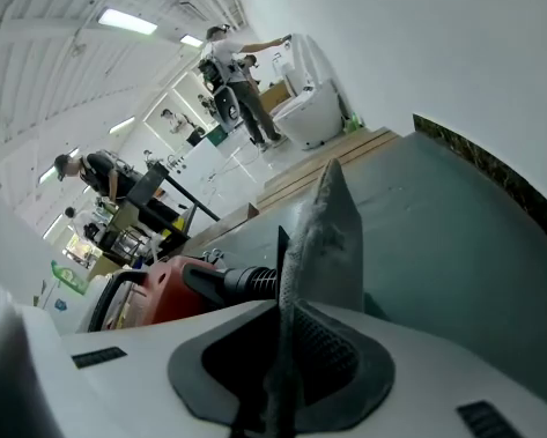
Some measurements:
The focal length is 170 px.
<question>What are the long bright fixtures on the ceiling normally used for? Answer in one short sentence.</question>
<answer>They are used to light up the room.</answer>
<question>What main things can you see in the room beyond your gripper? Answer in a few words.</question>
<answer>People, a toilet, wooden boards, a red and black object</answer>
<question>Hey, which is nearer the camera, pixel (436, 260) or the spot located at (245, 282)?</question>
<answer>The spot located at (245, 282).</answer>
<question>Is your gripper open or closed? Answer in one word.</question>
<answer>Closed</answer>
